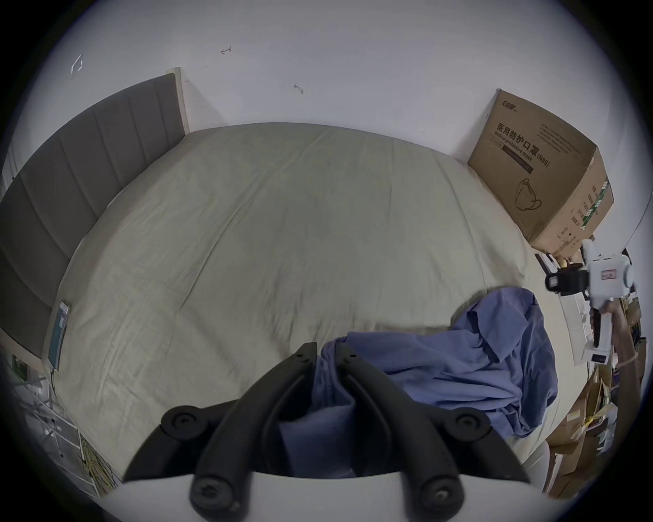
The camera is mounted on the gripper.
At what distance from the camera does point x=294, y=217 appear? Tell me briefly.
Maybe 33.8cm.
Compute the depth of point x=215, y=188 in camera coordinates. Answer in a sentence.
I'd say 37.4cm.
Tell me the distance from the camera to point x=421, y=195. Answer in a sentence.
I'd say 44.6cm.
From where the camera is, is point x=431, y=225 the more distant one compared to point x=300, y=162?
no
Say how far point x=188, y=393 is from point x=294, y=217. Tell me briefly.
Straight line: 31.7cm.
